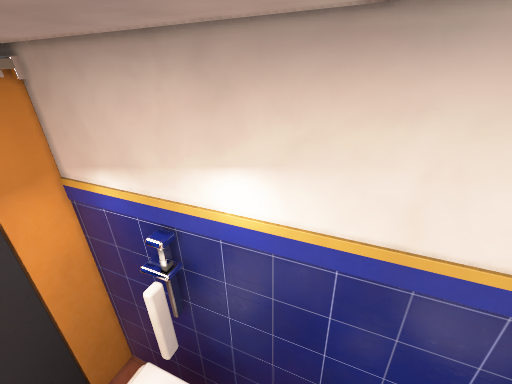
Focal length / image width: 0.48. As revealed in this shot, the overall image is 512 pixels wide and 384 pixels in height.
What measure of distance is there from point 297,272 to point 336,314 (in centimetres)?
26.4

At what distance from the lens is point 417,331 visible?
1026mm

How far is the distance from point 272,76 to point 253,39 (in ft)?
0.414

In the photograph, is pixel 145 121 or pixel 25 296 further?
pixel 25 296

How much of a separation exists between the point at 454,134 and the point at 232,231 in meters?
0.886

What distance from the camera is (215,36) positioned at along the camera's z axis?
863 mm

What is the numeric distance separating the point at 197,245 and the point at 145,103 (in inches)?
28.89

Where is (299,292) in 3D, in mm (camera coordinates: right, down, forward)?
(204, 471, 1204)

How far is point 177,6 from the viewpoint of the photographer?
0.632 meters

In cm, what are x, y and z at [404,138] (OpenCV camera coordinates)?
(44.0, -15.9, 76.1)

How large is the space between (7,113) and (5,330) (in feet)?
4.030

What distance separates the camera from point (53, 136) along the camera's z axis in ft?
4.880

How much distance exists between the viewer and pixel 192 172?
1.163 metres

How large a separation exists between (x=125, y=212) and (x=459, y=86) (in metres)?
1.571

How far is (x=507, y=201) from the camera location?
722 millimetres

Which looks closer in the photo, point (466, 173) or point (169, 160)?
point (466, 173)

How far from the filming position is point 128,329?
223.8cm

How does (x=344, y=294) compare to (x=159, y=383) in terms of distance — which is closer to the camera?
(x=344, y=294)

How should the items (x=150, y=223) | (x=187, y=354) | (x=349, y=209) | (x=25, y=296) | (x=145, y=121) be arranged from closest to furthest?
1. (x=349, y=209)
2. (x=145, y=121)
3. (x=150, y=223)
4. (x=25, y=296)
5. (x=187, y=354)

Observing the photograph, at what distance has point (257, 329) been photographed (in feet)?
4.797

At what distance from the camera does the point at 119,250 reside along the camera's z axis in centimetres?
172.7

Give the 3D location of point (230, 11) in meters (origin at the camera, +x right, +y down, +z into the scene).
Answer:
(-0.071, -0.499, 0.710)

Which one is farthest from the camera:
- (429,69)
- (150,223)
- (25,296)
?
(25,296)
